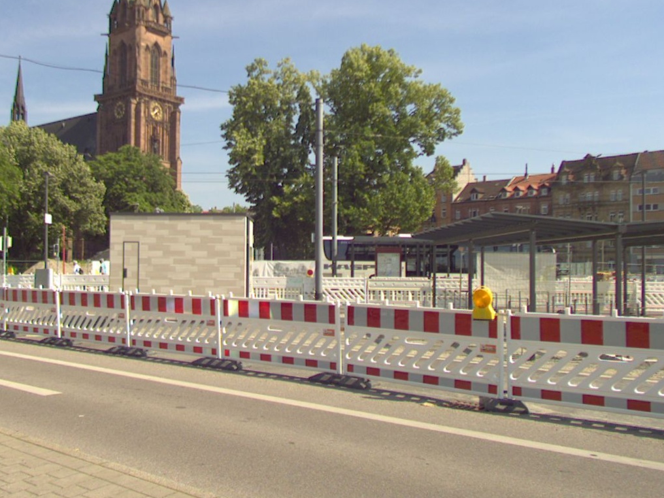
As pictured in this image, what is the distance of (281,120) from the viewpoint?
61.0 meters

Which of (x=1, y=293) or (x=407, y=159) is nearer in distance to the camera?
(x=1, y=293)

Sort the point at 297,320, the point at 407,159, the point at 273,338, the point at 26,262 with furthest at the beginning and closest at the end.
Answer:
the point at 26,262, the point at 407,159, the point at 273,338, the point at 297,320

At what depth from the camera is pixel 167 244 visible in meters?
16.9

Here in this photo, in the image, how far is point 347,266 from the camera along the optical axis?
36.6 meters

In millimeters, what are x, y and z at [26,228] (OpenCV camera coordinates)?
(-31221, -2037, 63010)

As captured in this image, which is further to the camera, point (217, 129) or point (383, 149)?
point (217, 129)

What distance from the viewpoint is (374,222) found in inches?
2095

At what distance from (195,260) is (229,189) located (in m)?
41.5

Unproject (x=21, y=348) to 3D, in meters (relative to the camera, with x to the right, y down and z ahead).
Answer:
(-5.84, 1.82, 11.59)

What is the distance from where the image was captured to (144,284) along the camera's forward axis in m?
16.9

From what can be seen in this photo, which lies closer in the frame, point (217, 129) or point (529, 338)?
point (529, 338)

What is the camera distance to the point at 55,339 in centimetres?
1225

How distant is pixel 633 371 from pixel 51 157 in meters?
62.7

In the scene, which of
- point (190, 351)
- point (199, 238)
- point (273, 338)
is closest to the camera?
point (190, 351)

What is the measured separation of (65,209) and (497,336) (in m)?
61.9

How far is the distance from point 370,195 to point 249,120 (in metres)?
13.5

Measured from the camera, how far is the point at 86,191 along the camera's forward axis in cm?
6874

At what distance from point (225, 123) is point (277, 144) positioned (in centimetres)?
823

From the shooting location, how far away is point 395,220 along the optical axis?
56798 millimetres

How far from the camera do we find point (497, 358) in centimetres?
1289

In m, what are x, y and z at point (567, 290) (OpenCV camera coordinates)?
(7.58, 1.32, 22.84)

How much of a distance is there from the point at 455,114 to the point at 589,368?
159ft
